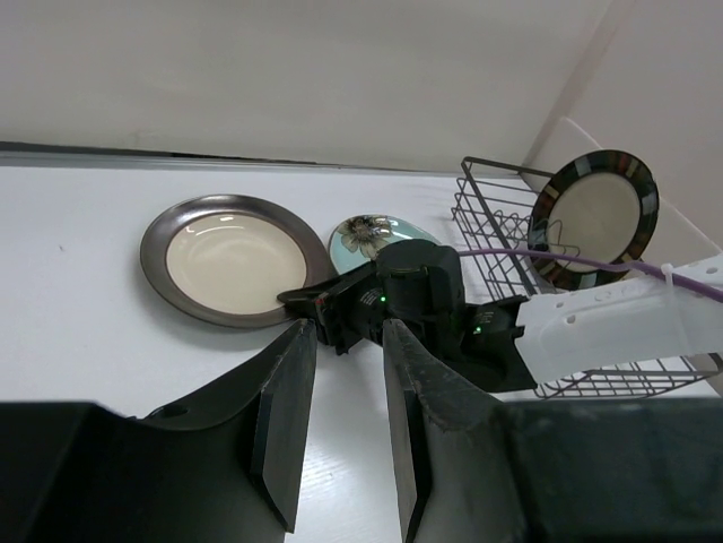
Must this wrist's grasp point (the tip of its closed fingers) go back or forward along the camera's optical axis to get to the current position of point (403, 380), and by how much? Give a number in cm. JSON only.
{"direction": "back", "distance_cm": 5.7}

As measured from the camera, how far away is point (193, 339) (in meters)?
0.47

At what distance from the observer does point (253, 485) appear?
0.241ft

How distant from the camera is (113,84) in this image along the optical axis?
58.0 centimetres

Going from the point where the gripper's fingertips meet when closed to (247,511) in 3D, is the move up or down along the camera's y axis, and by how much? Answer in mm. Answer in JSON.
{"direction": "down", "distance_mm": 22}

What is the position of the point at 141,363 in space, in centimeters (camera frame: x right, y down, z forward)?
(-21.9, 8.4, 43.2)

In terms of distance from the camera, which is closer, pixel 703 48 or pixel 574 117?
pixel 703 48

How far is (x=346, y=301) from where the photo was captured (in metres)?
0.46

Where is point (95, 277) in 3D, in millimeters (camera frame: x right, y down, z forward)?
(-296, 0, 482)

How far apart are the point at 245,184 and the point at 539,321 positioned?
487mm

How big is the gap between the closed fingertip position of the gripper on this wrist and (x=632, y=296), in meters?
0.27

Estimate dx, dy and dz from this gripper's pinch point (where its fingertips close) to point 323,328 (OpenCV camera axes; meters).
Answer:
(-0.038, 0.038, 0.326)

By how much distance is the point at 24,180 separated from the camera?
54.5cm

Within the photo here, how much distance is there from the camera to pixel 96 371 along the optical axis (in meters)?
0.41

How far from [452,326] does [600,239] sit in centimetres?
42.1

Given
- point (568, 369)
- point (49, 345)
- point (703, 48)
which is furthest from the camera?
point (703, 48)

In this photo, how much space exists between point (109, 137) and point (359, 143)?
40.4 cm

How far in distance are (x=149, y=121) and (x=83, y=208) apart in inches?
6.78

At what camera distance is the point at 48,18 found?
504 mm

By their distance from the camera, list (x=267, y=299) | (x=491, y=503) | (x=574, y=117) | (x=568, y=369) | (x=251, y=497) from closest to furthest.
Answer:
(x=491, y=503) → (x=251, y=497) → (x=568, y=369) → (x=267, y=299) → (x=574, y=117)

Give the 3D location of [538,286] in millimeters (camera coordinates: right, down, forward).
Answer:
(288, 15, 730)

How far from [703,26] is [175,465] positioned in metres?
0.96

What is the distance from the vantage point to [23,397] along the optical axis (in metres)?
0.38

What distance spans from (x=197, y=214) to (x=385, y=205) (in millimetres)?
314

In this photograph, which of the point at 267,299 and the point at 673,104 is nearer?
the point at 267,299

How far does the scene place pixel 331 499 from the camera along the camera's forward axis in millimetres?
400

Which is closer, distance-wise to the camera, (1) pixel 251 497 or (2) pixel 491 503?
(2) pixel 491 503
